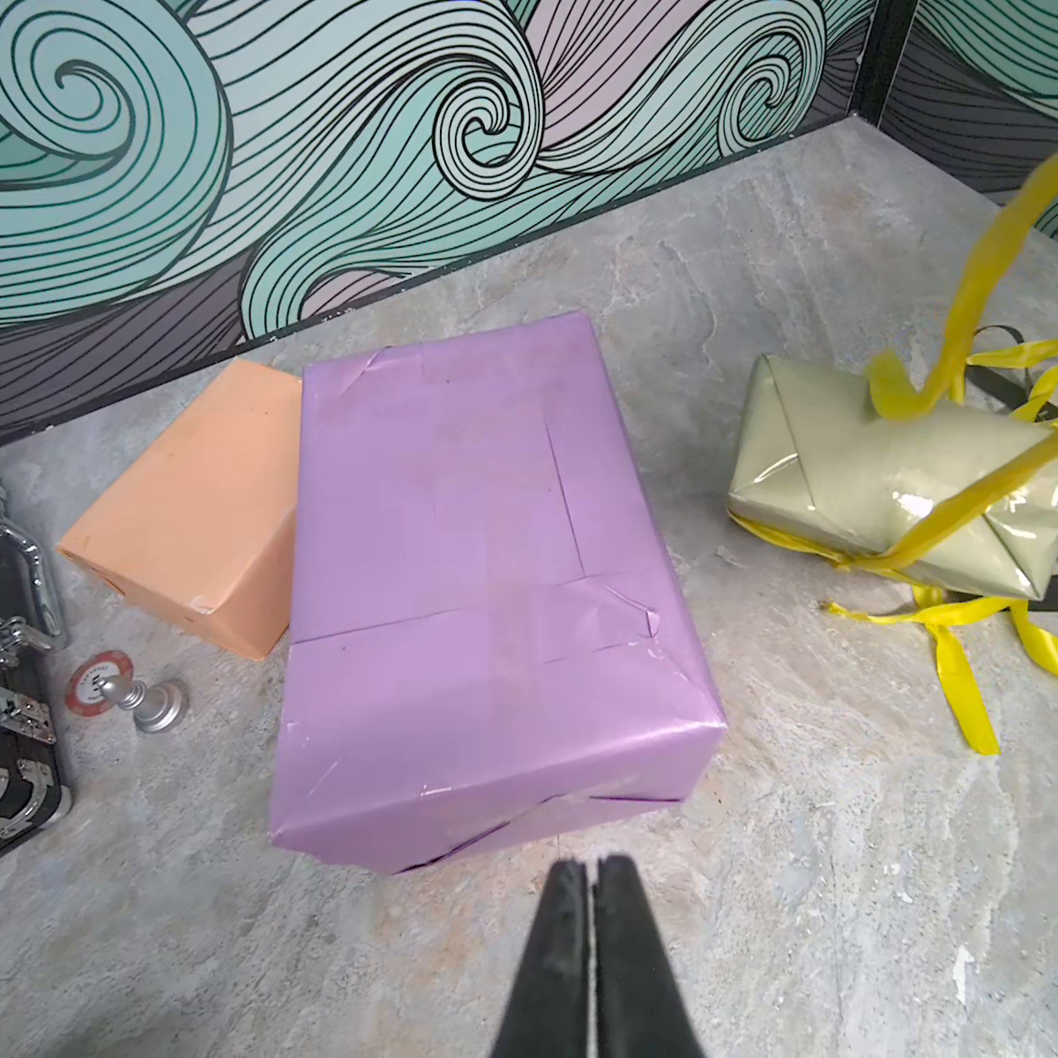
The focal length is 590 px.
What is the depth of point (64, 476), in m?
0.47
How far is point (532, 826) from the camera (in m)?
0.29
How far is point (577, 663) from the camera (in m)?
0.24
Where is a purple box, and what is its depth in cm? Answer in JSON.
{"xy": [502, 707], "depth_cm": 23.0}
